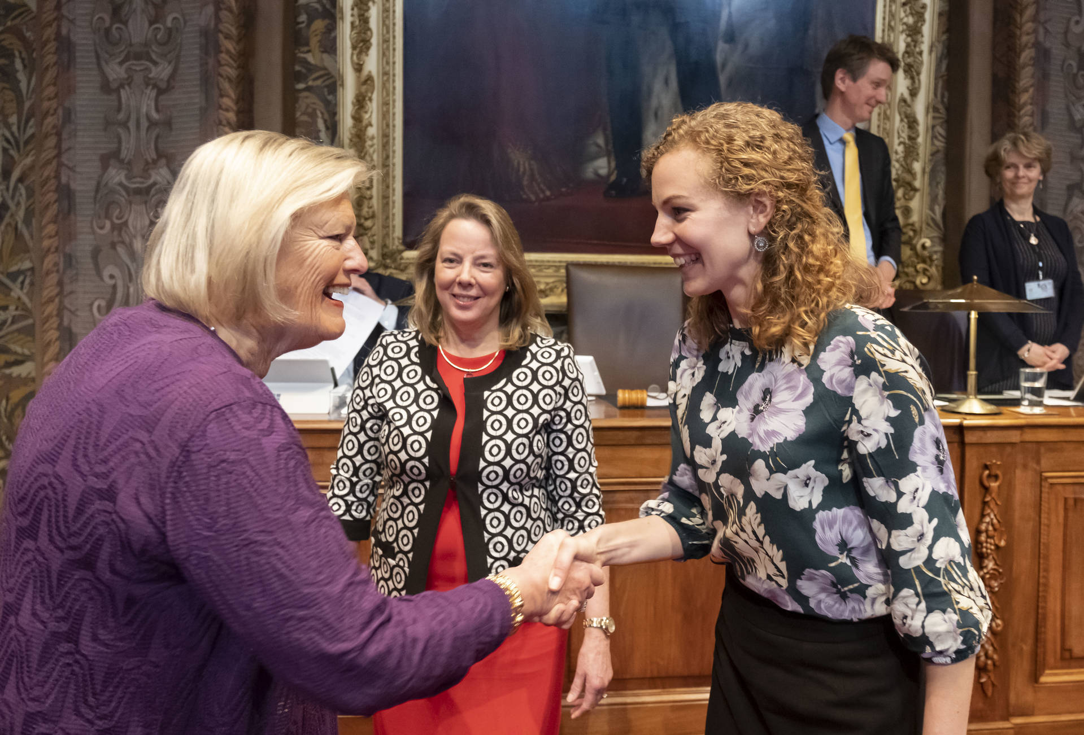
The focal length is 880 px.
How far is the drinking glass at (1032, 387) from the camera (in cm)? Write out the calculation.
Opposite edges: (1033, 367), (1032, 414)
True size ≈ 15.7 cm
Size in the image = sqrt((1033 - 1032)^2 + (414 - 367)^2) = 47 px
Distance from the camera = focal length * true size / size in the image = 880 * 15.7 / 47 = 294.0 cm
